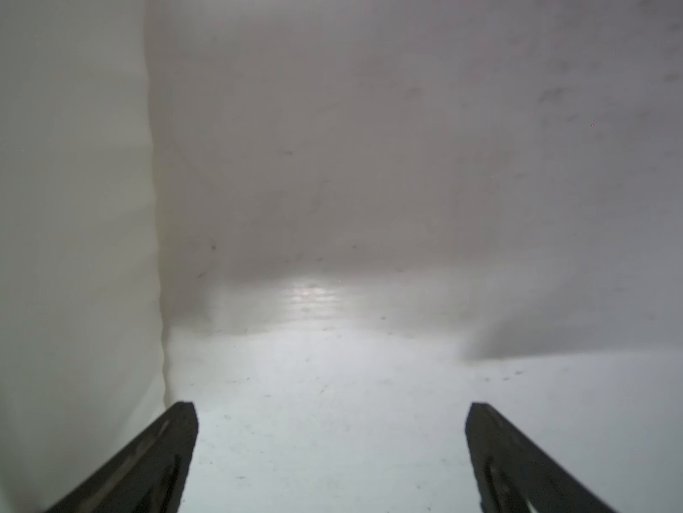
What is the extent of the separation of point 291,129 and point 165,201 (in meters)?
0.049

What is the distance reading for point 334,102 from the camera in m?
0.082

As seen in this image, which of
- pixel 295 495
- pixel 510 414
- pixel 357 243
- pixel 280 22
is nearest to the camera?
pixel 280 22

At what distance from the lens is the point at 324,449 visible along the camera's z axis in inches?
5.38

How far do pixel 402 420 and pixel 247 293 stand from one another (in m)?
0.085

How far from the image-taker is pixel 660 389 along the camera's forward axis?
11.7 centimetres

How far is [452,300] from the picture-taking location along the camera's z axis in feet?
0.344

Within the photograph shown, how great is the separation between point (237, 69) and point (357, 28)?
0.112ft

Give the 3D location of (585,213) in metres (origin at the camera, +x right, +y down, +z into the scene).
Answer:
(0.074, -0.012, 0.093)

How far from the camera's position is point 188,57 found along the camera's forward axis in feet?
0.254

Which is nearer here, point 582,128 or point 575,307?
point 582,128

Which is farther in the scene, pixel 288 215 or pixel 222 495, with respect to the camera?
pixel 222 495

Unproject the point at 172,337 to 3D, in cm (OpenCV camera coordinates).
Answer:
(-7.1, 3.2, 11.5)

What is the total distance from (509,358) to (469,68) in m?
0.094

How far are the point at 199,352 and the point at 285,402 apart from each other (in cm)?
4.3

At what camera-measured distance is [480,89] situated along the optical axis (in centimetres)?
8.0

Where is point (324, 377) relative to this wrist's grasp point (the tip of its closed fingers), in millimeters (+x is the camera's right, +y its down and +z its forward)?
(-1, -3, 25)

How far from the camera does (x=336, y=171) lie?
8.9 cm

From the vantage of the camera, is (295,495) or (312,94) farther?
(295,495)

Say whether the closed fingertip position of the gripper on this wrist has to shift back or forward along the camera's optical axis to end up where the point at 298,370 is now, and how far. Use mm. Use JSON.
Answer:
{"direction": "forward", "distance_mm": 24}

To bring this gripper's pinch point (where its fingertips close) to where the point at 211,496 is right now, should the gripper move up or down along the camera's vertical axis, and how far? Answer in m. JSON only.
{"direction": "down", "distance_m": 0.073}

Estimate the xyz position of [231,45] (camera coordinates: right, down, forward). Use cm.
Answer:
(-3.0, -5.4, 7.7)

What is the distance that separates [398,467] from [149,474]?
0.360 feet

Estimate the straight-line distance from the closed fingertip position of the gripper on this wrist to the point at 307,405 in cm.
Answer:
3.4

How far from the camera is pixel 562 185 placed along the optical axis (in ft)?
0.294

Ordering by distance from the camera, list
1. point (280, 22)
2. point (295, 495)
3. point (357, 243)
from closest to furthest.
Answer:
point (280, 22) → point (357, 243) → point (295, 495)

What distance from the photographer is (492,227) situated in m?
0.095
